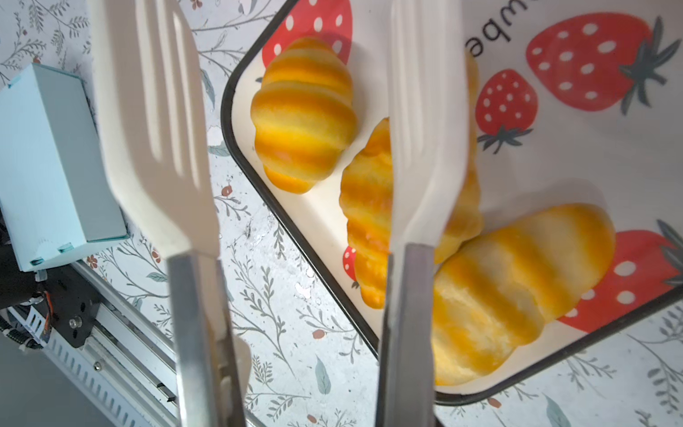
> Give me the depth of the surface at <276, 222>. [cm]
23.6
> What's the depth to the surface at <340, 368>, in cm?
23.4
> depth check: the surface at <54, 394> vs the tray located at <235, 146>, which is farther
surface at <54, 394>
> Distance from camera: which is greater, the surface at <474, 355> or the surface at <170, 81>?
surface at <474, 355>
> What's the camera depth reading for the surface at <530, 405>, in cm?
20.4
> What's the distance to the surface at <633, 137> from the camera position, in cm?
17.9
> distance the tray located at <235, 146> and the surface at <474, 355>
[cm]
20.1
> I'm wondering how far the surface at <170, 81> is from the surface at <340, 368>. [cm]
22.2
